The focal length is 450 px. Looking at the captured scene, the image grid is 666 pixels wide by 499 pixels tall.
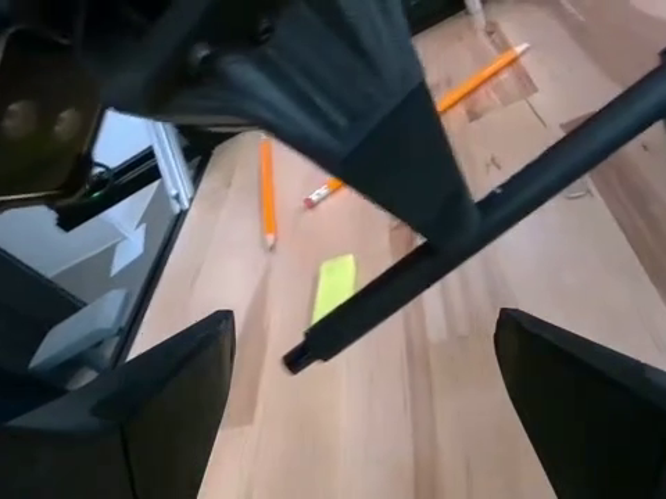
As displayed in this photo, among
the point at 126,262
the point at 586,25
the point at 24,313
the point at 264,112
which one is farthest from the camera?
the point at 126,262

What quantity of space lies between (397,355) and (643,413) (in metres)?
0.141

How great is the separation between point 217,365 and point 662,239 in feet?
0.562

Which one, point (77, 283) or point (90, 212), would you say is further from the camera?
point (77, 283)

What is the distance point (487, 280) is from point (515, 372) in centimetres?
11.1

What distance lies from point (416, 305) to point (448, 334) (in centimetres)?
2.4

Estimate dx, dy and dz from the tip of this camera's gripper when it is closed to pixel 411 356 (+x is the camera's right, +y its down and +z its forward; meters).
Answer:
(0.025, 0.028, 0.087)

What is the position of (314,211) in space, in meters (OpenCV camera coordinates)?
(-0.013, -0.027, 0.316)

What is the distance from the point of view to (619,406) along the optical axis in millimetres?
67

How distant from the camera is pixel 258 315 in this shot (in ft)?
0.891

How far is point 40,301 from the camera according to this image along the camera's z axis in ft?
6.243

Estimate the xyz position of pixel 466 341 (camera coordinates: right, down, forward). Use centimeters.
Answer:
(5.6, 3.8, 18.7)

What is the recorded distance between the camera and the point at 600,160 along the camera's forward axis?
0.315 ft

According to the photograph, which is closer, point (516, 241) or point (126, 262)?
point (516, 241)

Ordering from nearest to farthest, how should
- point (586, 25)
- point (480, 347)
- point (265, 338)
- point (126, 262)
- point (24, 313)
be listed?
point (480, 347)
point (265, 338)
point (586, 25)
point (24, 313)
point (126, 262)

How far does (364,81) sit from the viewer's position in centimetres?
8.6

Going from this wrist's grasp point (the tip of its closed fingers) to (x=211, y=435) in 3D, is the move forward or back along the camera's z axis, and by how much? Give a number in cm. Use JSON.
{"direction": "back", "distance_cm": 1.8}

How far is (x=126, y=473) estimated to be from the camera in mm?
60

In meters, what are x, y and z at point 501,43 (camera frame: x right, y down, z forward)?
(0.122, -0.150, 0.325)

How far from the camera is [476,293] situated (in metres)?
0.200

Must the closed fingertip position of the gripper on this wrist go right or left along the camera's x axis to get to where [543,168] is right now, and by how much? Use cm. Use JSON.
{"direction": "right", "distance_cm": 3.7}

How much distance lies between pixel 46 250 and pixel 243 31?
3.082 m

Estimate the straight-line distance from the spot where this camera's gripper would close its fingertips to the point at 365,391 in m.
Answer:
0.099

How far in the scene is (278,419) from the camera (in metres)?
0.213

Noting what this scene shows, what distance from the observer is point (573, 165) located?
0.097 metres

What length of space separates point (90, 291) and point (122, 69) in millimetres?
2837

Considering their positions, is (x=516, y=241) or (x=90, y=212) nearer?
(x=516, y=241)
